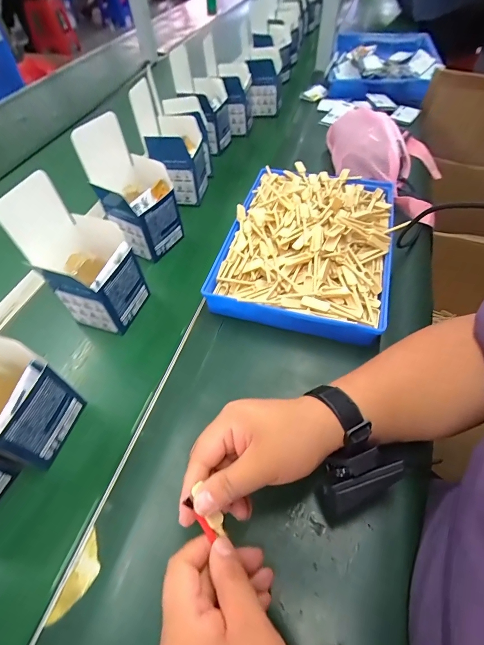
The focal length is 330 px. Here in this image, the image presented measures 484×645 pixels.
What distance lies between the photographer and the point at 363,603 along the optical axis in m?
0.272

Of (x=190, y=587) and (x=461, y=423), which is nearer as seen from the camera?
(x=190, y=587)

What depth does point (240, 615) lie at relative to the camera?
20.4cm

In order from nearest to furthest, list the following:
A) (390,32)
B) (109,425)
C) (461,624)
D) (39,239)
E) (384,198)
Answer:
(461,624)
(39,239)
(109,425)
(384,198)
(390,32)

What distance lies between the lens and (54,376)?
0.333m

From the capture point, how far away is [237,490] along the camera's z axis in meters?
0.243

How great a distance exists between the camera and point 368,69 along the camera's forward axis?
0.779 m

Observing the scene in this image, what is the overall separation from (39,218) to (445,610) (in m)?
0.517

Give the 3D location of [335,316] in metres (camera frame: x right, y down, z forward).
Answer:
(0.113, -0.007, 0.393)

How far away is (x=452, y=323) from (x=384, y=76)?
2.527 feet

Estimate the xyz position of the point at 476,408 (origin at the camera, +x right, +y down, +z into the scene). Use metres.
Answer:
(0.222, 0.081, 0.309)

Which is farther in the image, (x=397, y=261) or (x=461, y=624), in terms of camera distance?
(x=397, y=261)

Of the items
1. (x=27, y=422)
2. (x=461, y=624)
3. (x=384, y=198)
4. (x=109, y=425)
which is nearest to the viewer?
(x=461, y=624)

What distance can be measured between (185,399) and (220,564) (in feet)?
0.600

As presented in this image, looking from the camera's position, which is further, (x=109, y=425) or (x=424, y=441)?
(x=109, y=425)

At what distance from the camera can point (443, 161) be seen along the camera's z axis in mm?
855

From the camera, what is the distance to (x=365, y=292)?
0.416 m

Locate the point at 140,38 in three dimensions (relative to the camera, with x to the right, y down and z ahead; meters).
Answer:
(-0.335, -0.942, 1.079)

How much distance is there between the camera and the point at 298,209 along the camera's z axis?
18.85 inches

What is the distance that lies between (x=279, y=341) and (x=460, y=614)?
28.5cm

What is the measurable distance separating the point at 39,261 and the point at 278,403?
0.316 m

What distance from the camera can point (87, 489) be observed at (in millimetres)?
424

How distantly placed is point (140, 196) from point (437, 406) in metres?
0.458
